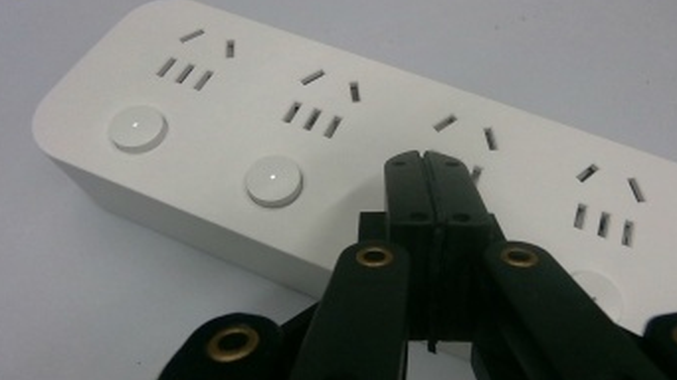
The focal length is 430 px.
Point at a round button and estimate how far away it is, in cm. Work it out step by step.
Pixel: (274, 177)
Edge pixels: (246, 182), (301, 182)
Size in the image = 301 − 246 = 55 px
Real size ≈ 1.4 cm
Depth = focal length × real size / size in the image = 430 × 1.4 / 55 = 10.9 cm
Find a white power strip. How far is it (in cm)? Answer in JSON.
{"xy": [226, 127], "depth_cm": 12.1}
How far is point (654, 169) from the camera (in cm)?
12.1
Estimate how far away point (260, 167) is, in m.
0.114
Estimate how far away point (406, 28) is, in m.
0.185
